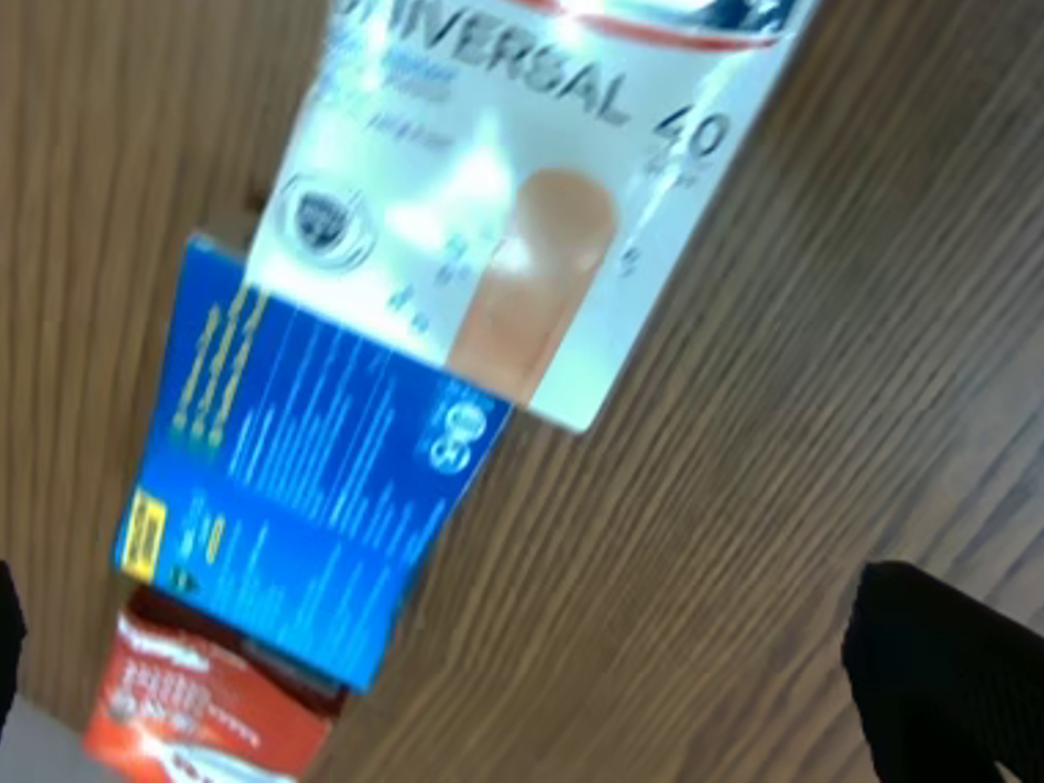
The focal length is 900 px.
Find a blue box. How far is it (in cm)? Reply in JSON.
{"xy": [322, 440], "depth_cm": 20.9}
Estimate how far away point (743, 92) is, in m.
0.144
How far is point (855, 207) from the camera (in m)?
0.181
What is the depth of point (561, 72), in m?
0.150
